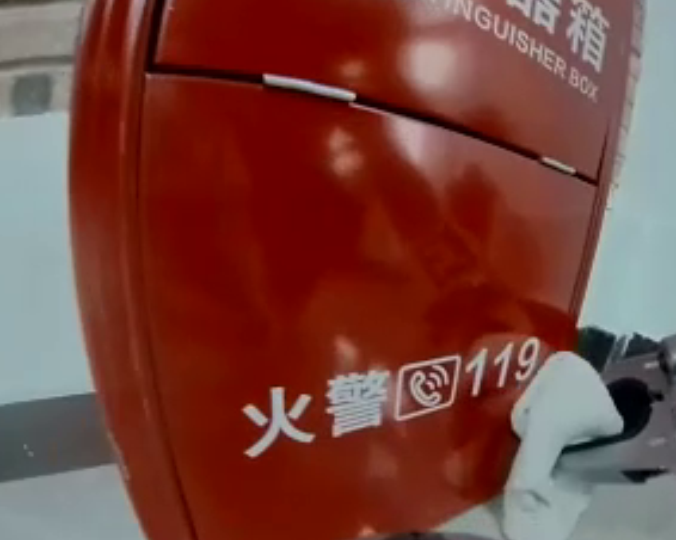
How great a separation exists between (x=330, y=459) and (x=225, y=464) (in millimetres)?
57

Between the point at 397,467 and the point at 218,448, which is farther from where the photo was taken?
the point at 397,467

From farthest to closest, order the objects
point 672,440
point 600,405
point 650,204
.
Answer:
point 650,204 → point 600,405 → point 672,440

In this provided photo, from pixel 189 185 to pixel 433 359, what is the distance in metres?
0.150

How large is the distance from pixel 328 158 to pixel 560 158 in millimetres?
160

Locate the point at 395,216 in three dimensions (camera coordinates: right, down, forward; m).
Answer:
(0.026, -0.026, 0.171)

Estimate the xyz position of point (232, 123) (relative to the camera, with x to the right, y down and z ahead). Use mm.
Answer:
(-39, -54, 135)

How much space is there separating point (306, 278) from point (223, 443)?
0.084 meters

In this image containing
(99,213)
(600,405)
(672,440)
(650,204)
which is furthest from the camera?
(650,204)

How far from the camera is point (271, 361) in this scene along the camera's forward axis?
0.517 ft

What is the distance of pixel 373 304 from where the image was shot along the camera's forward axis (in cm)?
17.5

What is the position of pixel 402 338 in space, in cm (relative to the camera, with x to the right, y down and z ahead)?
(3.4, 3.5, 18.6)

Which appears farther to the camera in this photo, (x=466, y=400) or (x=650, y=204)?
(x=650, y=204)

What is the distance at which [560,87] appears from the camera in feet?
0.645

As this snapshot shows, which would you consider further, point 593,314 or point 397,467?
point 593,314

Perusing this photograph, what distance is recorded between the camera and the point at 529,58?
0.182 metres

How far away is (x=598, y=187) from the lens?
0.780ft

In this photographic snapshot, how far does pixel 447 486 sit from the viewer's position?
227mm

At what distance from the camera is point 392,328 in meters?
0.182

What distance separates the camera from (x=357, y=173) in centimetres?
15.9

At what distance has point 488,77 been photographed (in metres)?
0.175

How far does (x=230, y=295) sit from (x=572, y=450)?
0.248 meters

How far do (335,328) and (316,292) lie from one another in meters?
0.020
